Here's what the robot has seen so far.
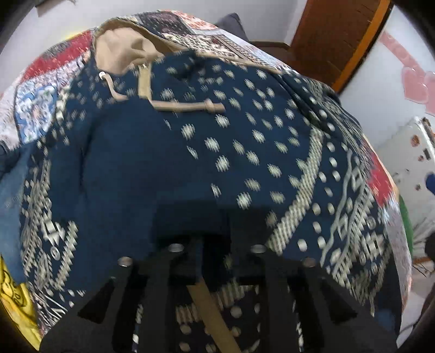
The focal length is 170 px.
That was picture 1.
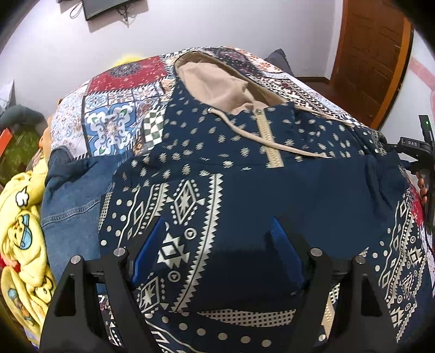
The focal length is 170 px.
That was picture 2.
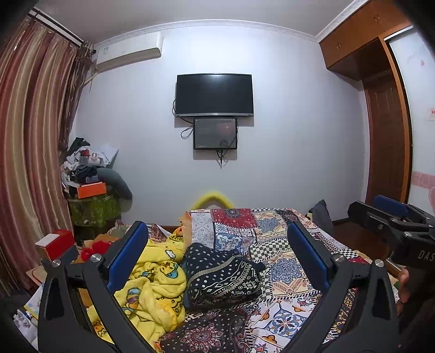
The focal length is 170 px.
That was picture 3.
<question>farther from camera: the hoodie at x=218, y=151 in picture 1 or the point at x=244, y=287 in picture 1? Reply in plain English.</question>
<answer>I'd go with the hoodie at x=218, y=151 in picture 1.</answer>
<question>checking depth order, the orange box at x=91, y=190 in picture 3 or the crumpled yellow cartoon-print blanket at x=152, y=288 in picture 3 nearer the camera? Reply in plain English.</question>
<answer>It looks like the crumpled yellow cartoon-print blanket is nearer.</answer>
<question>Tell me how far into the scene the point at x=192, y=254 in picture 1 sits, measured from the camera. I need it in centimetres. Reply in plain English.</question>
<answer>Around 7.6 cm.</answer>
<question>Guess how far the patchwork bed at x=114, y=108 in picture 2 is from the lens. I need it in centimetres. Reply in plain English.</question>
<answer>About 30.2 cm from the camera.</answer>
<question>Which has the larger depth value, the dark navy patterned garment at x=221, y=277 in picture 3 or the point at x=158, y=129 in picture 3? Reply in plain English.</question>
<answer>It would be the point at x=158, y=129 in picture 3.</answer>
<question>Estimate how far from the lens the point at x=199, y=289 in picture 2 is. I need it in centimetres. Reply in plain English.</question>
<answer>The point at x=199, y=289 in picture 2 sits about 12.4 cm away.</answer>
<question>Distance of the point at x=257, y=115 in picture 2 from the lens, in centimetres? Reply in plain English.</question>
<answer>Its depth is about 21.4 cm.</answer>
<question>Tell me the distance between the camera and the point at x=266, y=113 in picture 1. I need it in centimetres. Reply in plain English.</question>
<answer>About 17.6 cm.</answer>
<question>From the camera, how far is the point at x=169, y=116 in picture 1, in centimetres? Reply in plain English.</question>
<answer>Looks like 14.5 cm.</answer>
